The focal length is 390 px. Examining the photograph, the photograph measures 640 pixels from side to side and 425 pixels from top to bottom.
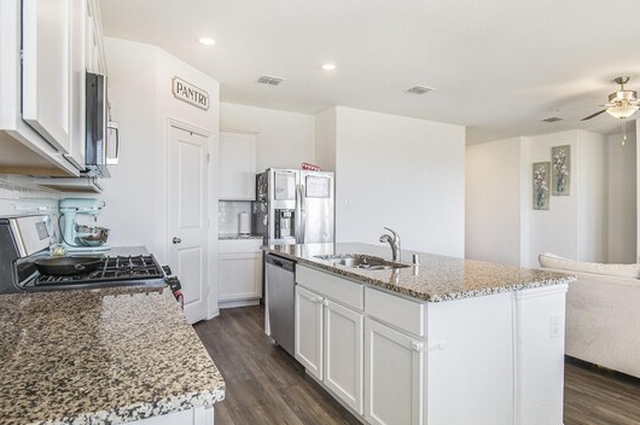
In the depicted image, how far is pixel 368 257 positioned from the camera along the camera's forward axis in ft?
9.77

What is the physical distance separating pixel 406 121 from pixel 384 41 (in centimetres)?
286

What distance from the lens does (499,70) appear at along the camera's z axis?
13.4 feet

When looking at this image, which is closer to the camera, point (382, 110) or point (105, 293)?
point (105, 293)

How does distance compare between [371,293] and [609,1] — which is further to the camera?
[609,1]

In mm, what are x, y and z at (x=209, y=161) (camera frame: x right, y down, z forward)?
(-1250, -584, 4351)

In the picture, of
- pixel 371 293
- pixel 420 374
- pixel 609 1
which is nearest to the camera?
pixel 420 374

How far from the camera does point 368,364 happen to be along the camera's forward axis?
214 cm

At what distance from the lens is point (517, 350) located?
6.69 feet

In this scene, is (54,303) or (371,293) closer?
(54,303)

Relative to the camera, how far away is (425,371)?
5.78ft

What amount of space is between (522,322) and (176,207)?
10.3 ft

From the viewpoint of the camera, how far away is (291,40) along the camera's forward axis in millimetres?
3394

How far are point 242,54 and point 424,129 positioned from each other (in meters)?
3.62

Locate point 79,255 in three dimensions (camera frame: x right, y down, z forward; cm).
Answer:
(-149, 26, 238)

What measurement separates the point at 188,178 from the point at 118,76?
1143 mm

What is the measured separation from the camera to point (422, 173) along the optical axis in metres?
6.35

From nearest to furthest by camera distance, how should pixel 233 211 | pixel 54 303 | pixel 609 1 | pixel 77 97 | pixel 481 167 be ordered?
pixel 77 97 → pixel 54 303 → pixel 609 1 → pixel 233 211 → pixel 481 167

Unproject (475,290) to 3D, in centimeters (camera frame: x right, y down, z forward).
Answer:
(71, 35, 180)

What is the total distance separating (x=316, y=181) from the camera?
208 inches

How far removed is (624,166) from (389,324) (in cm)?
711

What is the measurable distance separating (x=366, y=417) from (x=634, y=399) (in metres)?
1.93

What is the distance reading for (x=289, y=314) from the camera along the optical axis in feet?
10.4
